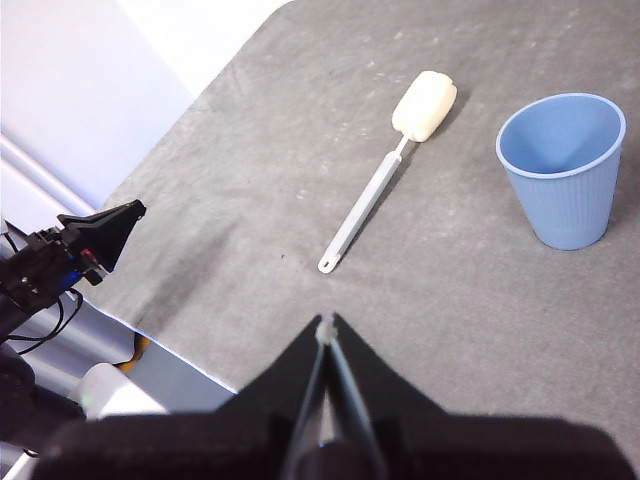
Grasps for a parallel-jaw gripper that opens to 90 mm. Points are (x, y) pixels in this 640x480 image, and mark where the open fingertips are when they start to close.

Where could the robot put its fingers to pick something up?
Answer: [[393, 142], [417, 152]]

